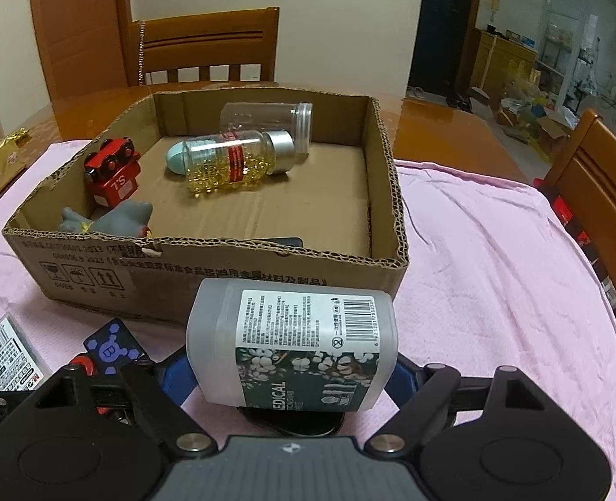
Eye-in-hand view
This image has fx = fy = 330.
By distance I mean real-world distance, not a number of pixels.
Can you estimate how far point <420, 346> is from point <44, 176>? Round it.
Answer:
0.46 metres.
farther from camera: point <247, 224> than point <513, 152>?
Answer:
No.
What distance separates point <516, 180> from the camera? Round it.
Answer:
0.37 metres.
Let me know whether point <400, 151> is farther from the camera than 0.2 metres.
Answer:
Yes.
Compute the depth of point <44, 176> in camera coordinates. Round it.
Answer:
0.32 metres.
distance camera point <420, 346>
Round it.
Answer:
0.20 metres.
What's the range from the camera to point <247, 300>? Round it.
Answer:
0.12 metres.
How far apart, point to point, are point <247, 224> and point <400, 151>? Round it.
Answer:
0.24 metres.
